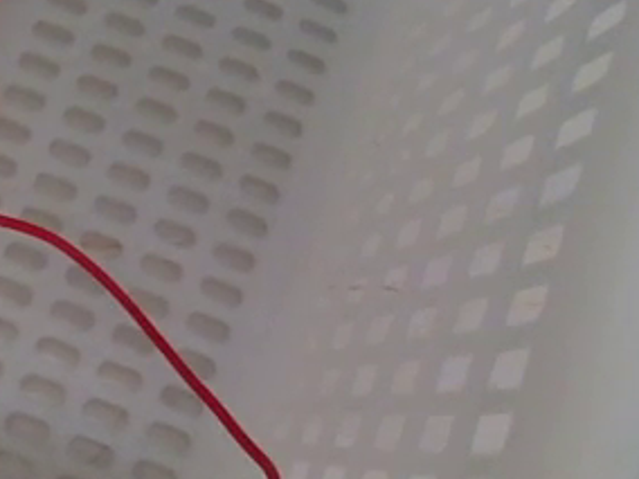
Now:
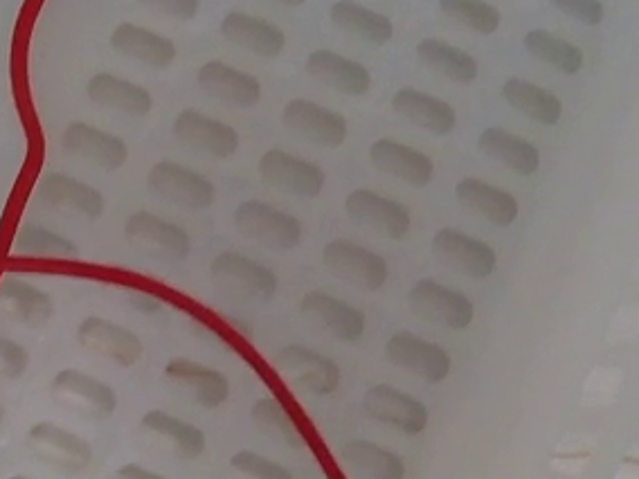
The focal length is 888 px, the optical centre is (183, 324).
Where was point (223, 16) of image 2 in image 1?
[106, 16]
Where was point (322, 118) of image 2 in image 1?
[174, 77]
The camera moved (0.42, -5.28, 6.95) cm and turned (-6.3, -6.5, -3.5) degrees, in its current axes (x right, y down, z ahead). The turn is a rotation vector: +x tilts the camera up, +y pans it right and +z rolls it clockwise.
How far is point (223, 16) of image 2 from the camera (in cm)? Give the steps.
In image 1: (106, 16)
Lens distortion: small
Corrected for the turn = (106, 16) rotated by (6.3, 6.5, 3.5) degrees = (229, -99)
Disparity in y = -99 - 16 = -115 px
Pixels from centre = -99 - 324 = -423 px
Depth = (focal length · move down - pixels from centre · move ahead) / disparity = (888 · (-5.28) - (-423) · 6.95) / (-115) = (-4688.64 - (-2939.85)) / (-115) = -1748.79 / (-115) = 15.2 cm
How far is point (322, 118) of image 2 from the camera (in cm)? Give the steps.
In image 1: (174, 77)
Lens distortion: small
Corrected for the turn = (174, 77) rotated by (6.3, 6.5, 3.5) degrees = (296, -31)
Disparity in y = -31 - 118 = -149 px
Pixels from centre = -31 - 324 = -355 px
Depth = (focal length · move down - pixels from centre · move ahead) / disparity = (888 · (-5.28) - (-355) · 6.95) / (-149) = (-4688.64 - (-2467.25)) / (-149) = -2221.39 / (-149) = 14.9 cm
